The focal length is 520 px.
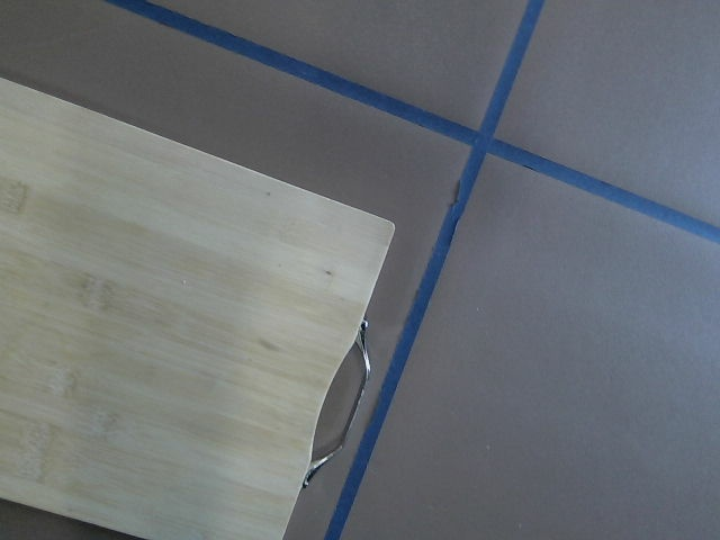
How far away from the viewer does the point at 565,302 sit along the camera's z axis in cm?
35.7

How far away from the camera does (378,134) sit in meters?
0.338

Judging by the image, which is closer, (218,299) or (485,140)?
(218,299)

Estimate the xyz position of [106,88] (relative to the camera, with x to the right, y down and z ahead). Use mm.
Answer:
(-157, -111, 321)

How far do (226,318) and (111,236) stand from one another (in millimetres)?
84

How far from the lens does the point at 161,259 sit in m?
0.317

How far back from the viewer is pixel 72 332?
0.315 metres

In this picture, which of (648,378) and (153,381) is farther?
(648,378)

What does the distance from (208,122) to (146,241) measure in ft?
0.275

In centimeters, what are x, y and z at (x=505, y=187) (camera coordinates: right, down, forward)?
(9.6, -5.4, 34.7)

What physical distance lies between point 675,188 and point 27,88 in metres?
0.421

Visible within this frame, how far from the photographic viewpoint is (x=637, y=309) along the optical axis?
14.25 inches

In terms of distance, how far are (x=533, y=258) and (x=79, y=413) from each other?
30.8 cm

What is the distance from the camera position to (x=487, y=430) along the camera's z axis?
358 millimetres

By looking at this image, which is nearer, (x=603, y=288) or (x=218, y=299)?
(x=218, y=299)

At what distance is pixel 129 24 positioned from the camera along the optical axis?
12.60 inches

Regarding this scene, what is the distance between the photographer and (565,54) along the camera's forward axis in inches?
13.60

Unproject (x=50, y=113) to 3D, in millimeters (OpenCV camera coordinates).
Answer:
(-185, -92, 308)

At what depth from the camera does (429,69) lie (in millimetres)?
338

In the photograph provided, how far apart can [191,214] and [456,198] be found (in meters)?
0.169

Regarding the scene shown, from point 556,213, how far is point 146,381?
28.7cm
